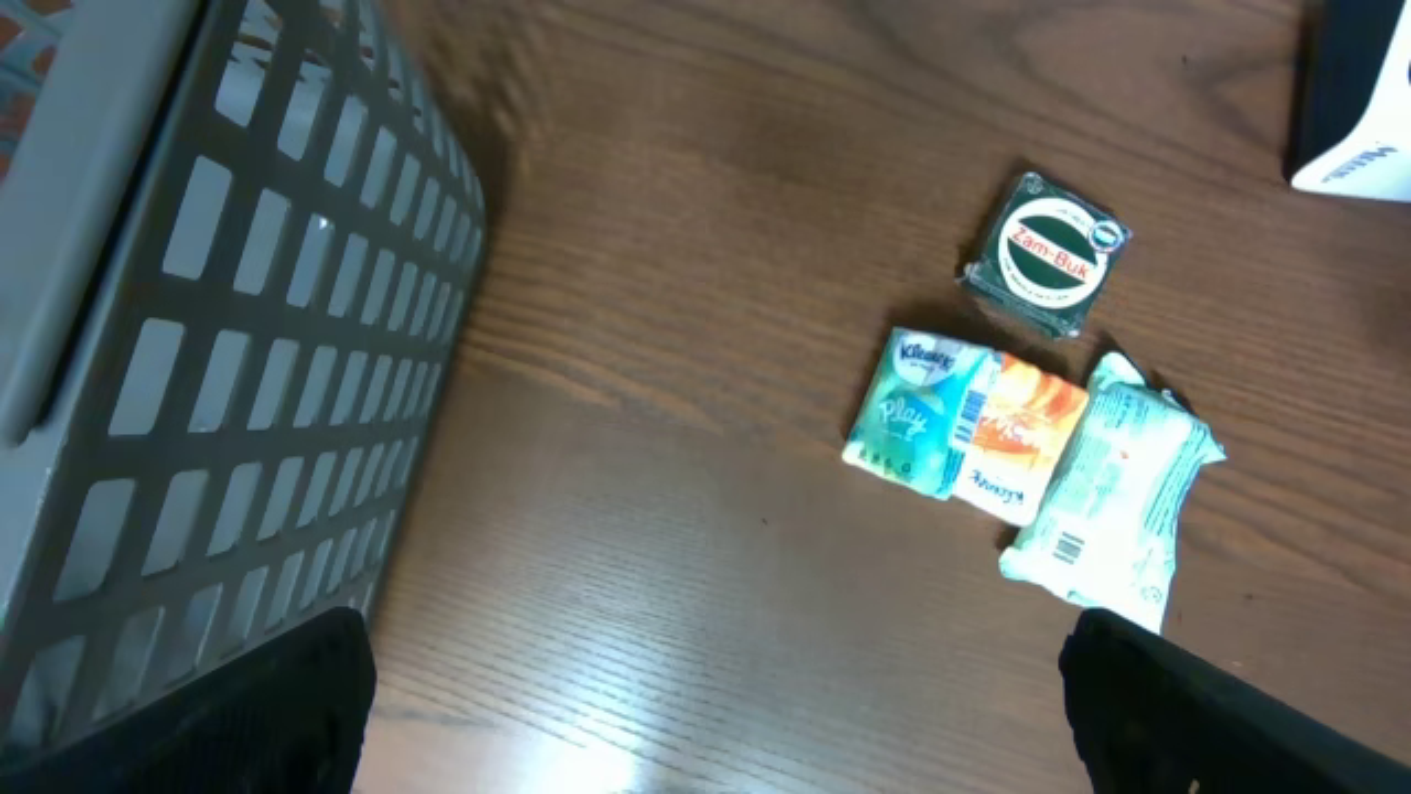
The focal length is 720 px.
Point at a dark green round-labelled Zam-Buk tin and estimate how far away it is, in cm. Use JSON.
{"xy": [1054, 241], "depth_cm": 36.0}
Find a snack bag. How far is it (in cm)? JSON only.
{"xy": [1094, 550], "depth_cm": 34.8}
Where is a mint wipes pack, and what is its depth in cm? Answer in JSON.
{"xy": [933, 378], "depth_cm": 34.2}
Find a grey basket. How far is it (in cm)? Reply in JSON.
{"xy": [243, 201], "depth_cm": 16.9}
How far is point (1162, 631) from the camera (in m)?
0.37
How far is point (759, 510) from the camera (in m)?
0.38
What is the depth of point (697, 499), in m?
0.38
